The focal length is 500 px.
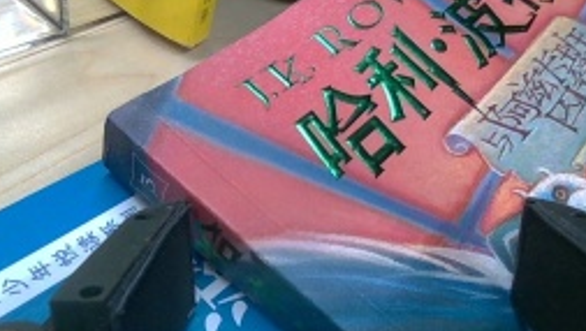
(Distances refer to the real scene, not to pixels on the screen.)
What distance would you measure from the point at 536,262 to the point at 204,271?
60 mm

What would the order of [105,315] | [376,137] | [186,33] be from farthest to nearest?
[186,33] > [376,137] > [105,315]

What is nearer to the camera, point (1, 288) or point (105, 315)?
point (105, 315)

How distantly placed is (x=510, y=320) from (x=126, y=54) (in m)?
0.159

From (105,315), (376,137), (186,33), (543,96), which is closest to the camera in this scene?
(105,315)

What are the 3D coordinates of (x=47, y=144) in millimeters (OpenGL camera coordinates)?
(-76, 6, -158)

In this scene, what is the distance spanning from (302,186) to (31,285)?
5.2 cm

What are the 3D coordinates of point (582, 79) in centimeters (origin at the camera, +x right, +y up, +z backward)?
(8.6, 2.5, -14.8)

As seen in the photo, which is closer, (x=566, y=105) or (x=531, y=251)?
(x=531, y=251)

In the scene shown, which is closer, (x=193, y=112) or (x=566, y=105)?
(x=193, y=112)

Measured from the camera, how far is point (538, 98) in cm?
14.0

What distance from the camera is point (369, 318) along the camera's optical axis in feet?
0.280

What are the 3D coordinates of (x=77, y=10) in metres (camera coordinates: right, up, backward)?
(-0.082, 0.059, -0.198)

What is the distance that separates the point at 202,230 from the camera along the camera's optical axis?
9.4 cm

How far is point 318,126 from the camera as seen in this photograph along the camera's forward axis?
4.15 inches

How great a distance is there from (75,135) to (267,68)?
82 mm

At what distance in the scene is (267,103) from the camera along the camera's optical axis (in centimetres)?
10.6

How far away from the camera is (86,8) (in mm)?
200

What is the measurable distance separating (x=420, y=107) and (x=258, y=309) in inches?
2.65

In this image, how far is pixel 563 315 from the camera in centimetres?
7.7

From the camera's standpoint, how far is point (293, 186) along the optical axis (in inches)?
3.81

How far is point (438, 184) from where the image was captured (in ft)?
0.343
